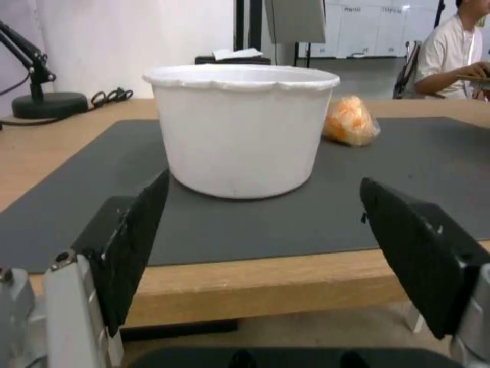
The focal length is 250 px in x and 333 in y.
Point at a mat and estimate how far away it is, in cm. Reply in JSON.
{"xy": [76, 184], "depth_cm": 29.6}
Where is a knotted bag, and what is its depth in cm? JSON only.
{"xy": [351, 121], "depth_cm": 40.6}
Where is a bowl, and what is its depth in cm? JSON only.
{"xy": [240, 128], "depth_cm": 23.4}
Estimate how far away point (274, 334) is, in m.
1.085
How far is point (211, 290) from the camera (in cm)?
17.6
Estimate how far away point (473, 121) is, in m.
0.596
